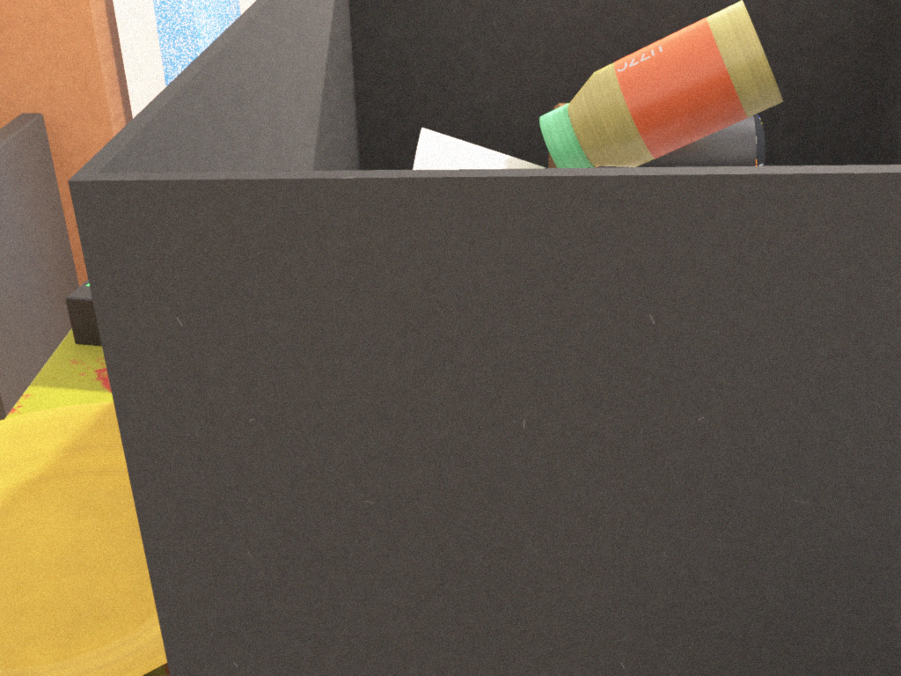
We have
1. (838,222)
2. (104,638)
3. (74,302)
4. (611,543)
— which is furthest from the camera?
(74,302)

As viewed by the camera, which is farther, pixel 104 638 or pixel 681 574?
pixel 104 638

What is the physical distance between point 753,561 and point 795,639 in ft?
0.085

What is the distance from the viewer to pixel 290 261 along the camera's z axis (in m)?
0.190

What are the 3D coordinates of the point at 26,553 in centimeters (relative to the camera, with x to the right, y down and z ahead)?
(-17.6, 9.0, 42.4)

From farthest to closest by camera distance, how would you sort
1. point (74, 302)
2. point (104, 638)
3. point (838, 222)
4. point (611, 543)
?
1. point (74, 302)
2. point (104, 638)
3. point (611, 543)
4. point (838, 222)

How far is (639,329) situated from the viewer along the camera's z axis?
0.639 feet

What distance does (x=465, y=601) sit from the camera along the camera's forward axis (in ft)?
0.750

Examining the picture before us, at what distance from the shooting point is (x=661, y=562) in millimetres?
222

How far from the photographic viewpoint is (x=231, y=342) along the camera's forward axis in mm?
198

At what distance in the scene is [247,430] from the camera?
20.8 cm

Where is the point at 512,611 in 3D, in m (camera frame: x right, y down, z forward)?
(0.014, 0.062, 0.230)

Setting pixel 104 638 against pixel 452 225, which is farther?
pixel 104 638

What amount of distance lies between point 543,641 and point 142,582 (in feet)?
0.746

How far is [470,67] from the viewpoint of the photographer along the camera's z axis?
1.855 ft

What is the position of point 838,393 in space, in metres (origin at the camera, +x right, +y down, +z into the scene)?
(0.076, 0.011, 0.201)

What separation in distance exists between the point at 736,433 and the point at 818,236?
44 millimetres

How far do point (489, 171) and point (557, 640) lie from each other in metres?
0.112

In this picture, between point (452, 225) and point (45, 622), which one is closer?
point (452, 225)

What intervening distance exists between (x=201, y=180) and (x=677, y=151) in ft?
1.147

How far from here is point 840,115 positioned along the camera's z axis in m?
0.573

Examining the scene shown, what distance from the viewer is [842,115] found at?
573 mm

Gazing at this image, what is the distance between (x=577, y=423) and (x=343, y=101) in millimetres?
359
